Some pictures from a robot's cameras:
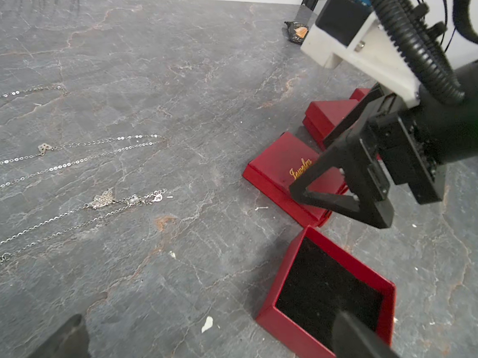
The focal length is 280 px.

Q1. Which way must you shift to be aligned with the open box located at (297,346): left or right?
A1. right

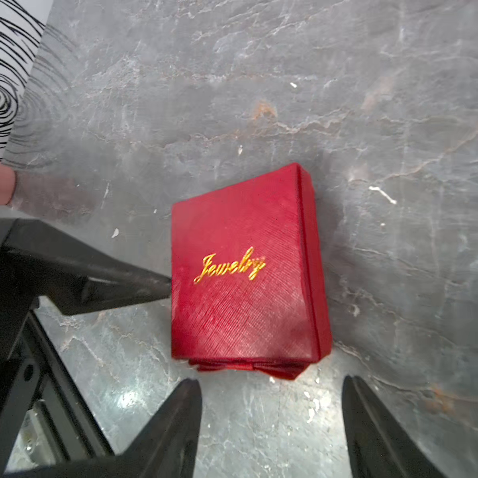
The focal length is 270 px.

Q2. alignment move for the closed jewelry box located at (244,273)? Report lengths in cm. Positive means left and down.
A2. [+1.4, -1.5]

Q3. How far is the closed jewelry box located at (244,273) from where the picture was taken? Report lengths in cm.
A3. 13.1

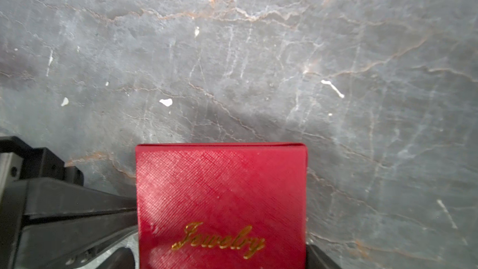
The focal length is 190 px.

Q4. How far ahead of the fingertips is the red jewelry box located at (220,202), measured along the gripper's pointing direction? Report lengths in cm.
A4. 0.7

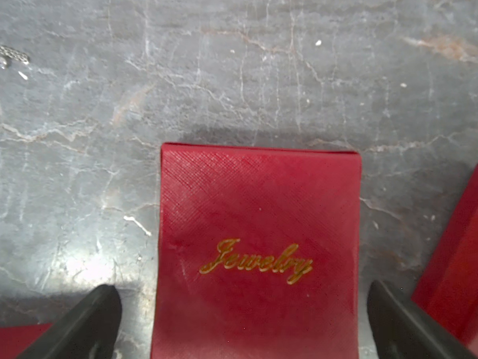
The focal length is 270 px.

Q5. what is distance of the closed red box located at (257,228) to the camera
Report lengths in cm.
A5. 10.6

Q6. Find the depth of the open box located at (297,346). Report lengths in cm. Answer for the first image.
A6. 19.6

